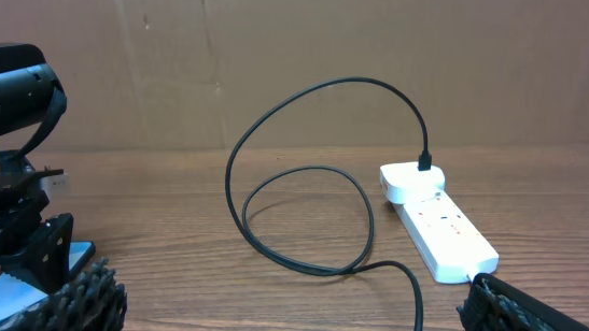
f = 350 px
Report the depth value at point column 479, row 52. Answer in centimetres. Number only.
53.7
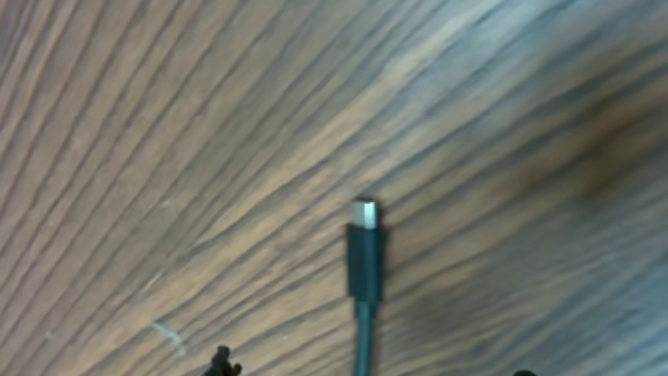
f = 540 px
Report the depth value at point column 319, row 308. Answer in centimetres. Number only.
16.3
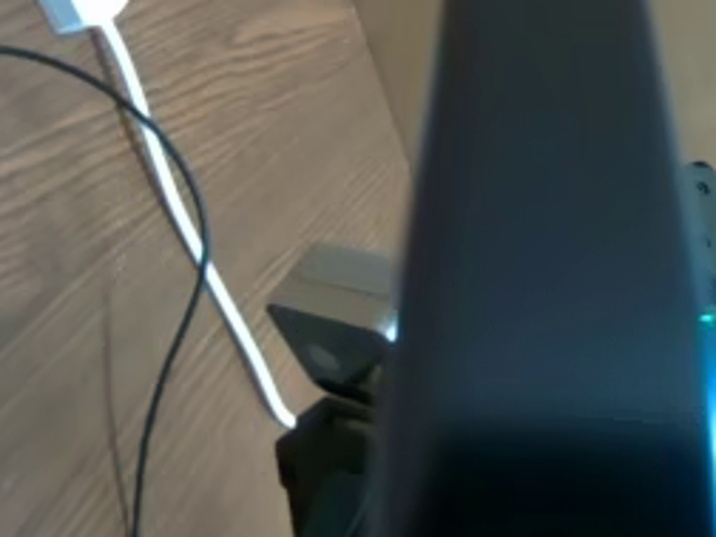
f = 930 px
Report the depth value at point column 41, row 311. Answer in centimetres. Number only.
51.7
